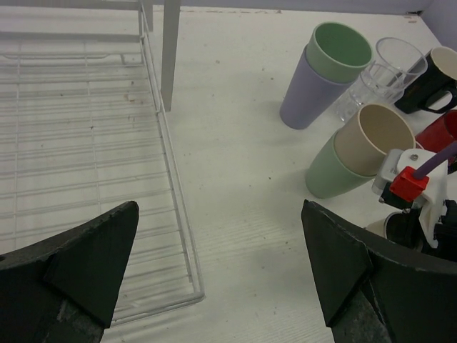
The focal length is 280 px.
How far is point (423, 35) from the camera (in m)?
0.736
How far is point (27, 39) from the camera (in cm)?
39.2
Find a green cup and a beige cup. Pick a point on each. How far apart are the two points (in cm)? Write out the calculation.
Green cup: pixel (338, 51), depth ≈ 40.9 cm
Beige cup: pixel (376, 130), depth ≈ 36.0 cm
Difference across the image ≈ 12.8 cm
Depth difference = 40.9 - 36.0 = 4.9 cm
Straight-line distance = √(difference across the image² + depth difference²) = √(12.8² + 4.9²) = 13.7 cm
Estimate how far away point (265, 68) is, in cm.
53.7
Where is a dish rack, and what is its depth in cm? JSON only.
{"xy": [86, 149], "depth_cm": 38.7}
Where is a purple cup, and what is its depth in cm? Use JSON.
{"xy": [311, 93], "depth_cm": 40.0}
